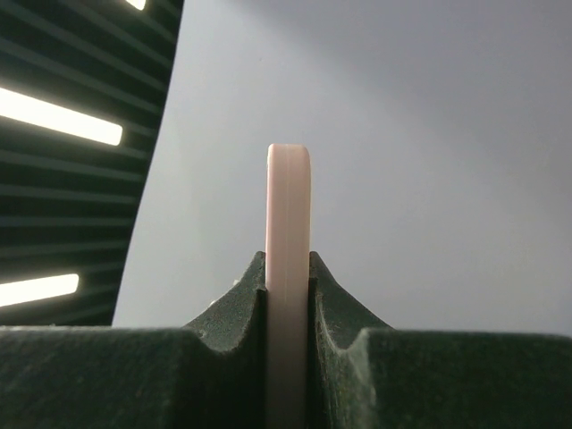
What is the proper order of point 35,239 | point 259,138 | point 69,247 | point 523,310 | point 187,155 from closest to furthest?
point 523,310, point 259,138, point 187,155, point 35,239, point 69,247

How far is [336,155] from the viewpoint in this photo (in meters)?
0.762

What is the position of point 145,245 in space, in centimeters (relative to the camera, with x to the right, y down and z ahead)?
(-34.1, 7.5, 94.5)

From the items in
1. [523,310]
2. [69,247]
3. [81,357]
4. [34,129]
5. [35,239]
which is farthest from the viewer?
[69,247]

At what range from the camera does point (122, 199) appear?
9.496 ft

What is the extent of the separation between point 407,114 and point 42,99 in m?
2.282

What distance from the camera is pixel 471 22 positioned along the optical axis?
66.9 centimetres

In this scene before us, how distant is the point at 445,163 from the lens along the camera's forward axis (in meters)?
0.688

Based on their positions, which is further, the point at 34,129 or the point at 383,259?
the point at 34,129

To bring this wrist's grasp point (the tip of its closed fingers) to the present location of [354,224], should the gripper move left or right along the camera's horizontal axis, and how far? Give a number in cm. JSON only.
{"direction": "right", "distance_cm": 13.2}

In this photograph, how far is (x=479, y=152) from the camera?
26.27 inches

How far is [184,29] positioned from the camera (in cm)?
88.8

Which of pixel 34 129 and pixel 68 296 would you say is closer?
pixel 34 129

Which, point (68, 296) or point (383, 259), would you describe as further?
point (68, 296)

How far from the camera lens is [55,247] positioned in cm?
255.0

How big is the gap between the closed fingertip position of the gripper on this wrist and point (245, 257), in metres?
0.704

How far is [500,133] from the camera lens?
0.655 m

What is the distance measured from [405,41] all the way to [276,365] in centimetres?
74.0

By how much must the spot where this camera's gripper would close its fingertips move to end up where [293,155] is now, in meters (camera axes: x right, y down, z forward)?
(0.001, -0.034, -0.042)

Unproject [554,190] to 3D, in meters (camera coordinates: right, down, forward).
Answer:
(0.442, -0.039, 0.626)

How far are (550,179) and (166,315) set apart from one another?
83.8 centimetres

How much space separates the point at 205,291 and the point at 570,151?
2.469 feet

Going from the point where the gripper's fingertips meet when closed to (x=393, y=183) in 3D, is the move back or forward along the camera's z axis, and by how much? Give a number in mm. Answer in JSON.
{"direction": "forward", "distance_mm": 573}

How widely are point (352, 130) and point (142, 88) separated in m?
2.458

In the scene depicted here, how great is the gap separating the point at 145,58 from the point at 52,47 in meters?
0.640

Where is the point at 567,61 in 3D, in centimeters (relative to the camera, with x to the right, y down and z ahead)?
(45.6, -24.8, 61.6)

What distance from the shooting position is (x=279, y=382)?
100 mm
